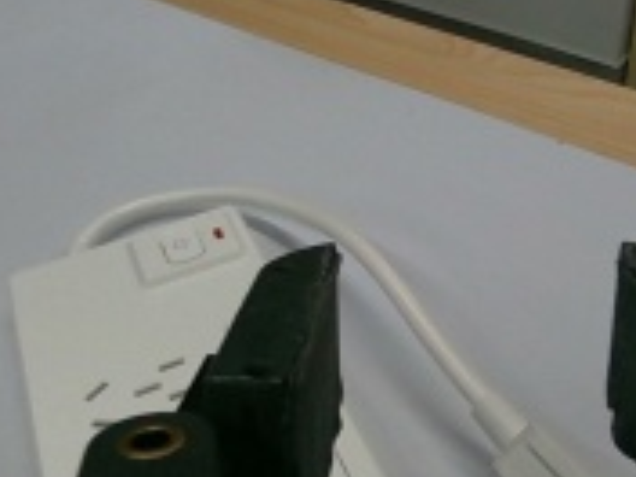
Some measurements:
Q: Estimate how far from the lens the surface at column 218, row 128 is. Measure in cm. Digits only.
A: 40.0
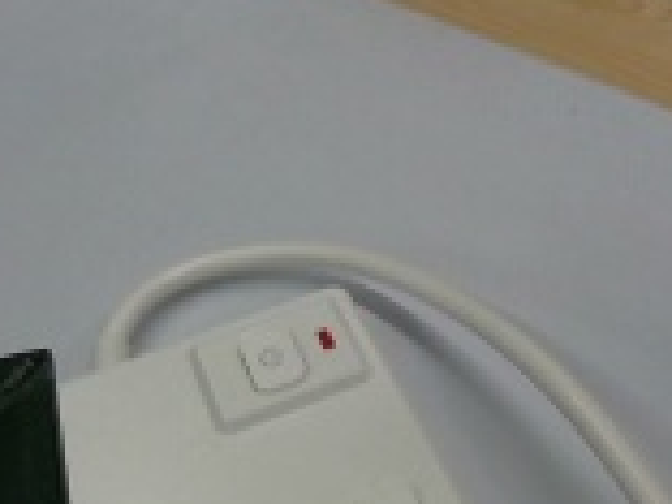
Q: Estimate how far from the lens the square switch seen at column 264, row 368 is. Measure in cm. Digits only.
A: 22.2
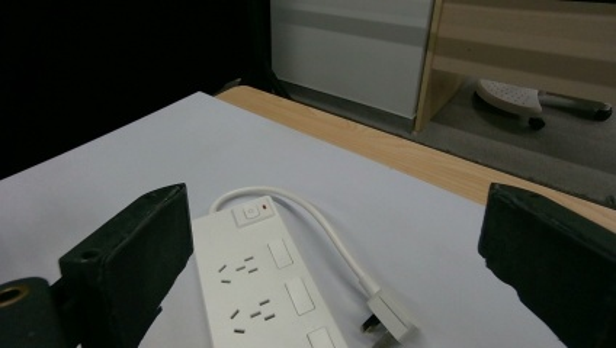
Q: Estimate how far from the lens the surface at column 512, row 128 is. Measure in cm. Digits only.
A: 152.3
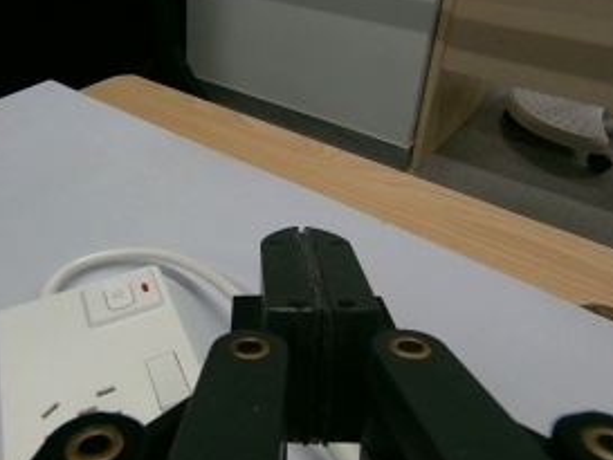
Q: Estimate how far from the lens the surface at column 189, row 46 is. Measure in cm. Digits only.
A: 171.3
